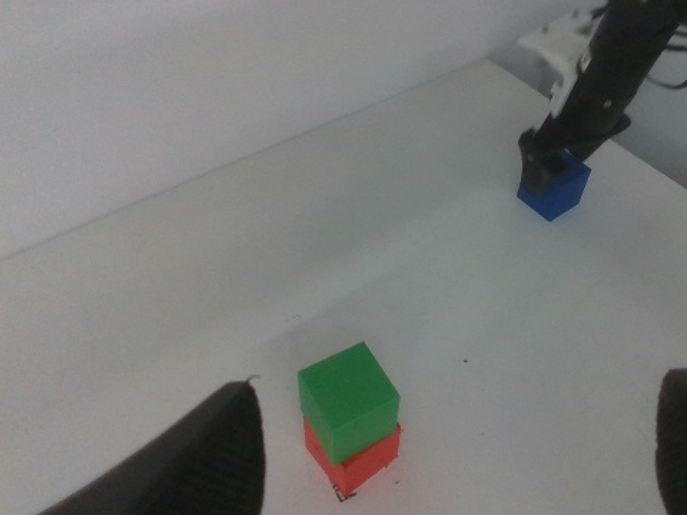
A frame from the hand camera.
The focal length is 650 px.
Report fingertip-to-green cube range. (Unit: cm) Number only. 32.5
